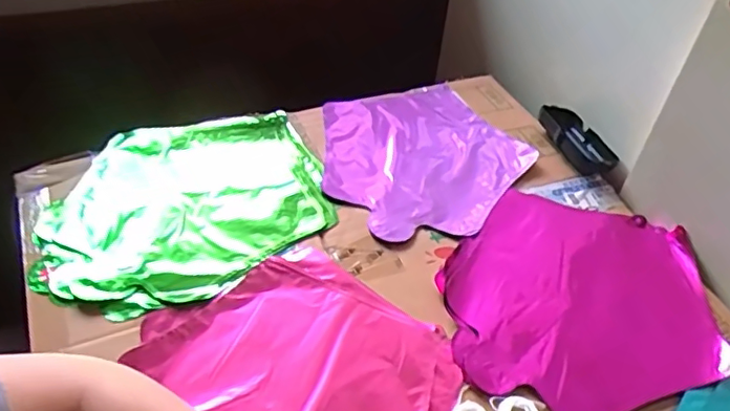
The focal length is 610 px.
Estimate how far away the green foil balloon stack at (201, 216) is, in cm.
59.4
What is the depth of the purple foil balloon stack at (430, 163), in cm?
66.1
